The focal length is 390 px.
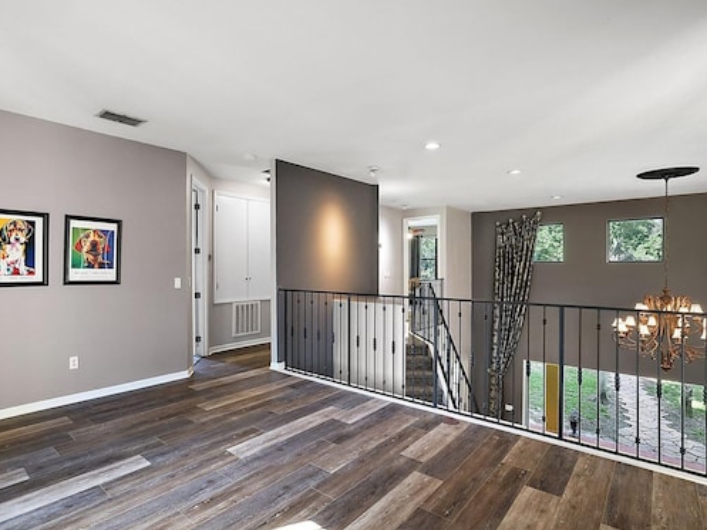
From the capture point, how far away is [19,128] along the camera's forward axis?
3079 millimetres

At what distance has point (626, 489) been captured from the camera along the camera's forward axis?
2.38 m

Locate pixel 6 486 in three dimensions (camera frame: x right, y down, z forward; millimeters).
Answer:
(-2025, 1293, 2076)

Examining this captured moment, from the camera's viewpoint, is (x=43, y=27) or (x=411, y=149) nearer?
(x=43, y=27)

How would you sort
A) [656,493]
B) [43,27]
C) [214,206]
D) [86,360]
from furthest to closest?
[214,206], [86,360], [656,493], [43,27]

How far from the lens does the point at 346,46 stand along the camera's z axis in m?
2.35

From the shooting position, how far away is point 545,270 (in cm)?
871

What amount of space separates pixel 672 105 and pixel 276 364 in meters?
4.43

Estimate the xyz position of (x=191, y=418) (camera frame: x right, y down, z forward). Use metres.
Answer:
(-1.37, 1.28, 3.14)

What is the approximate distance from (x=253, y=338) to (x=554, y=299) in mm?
6241

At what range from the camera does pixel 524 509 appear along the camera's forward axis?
215 cm

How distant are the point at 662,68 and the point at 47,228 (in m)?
4.80

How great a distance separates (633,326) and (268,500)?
5377 mm

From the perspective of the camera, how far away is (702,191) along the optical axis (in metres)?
7.04

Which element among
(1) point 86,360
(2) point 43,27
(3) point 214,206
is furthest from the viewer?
(3) point 214,206

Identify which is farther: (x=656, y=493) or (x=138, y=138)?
(x=138, y=138)

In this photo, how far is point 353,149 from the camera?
4.43 meters

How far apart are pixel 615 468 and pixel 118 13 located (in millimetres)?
3907

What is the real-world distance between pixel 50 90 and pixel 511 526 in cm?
401

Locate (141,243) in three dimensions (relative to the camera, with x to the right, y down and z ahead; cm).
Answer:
(-222, -22, 390)

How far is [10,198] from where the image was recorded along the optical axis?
302 centimetres

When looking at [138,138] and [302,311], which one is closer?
[138,138]

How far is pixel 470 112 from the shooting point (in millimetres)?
3443
